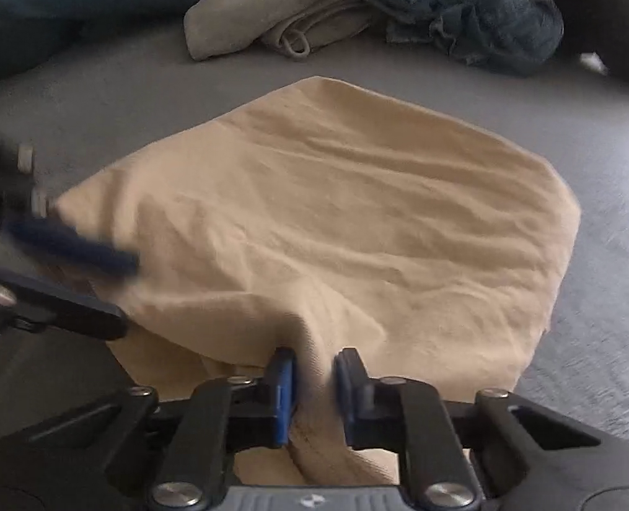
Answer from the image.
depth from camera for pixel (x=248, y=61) 52.5 cm.
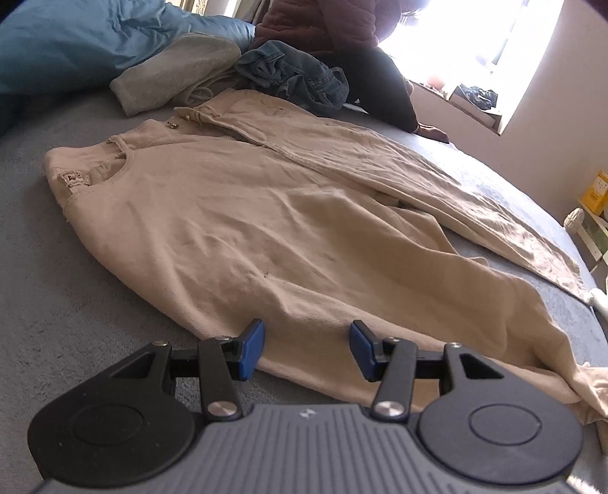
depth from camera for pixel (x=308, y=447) 4.9 cm.
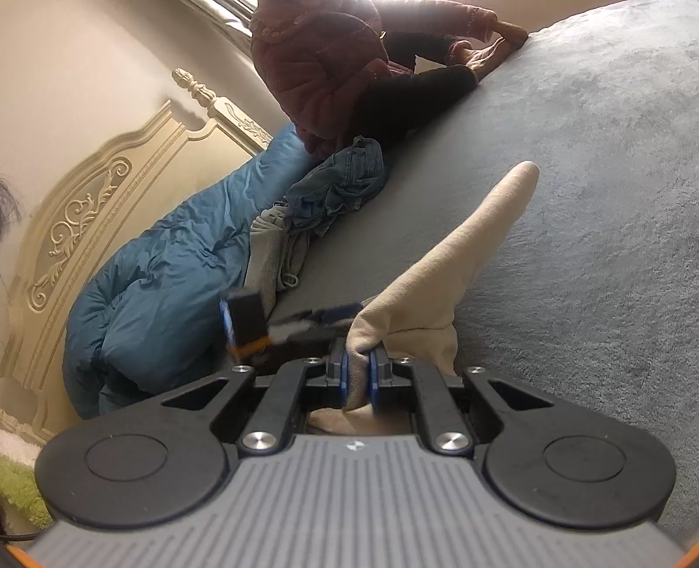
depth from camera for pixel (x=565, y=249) 30.7 cm.
